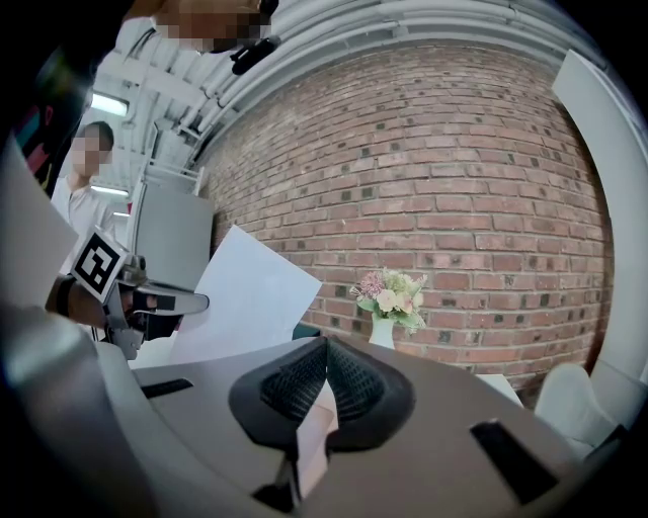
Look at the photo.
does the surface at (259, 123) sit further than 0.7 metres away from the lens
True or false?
true
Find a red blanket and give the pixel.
I can't answer that: there isn't a red blanket in the photo.
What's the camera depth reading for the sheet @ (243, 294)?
0.227 metres
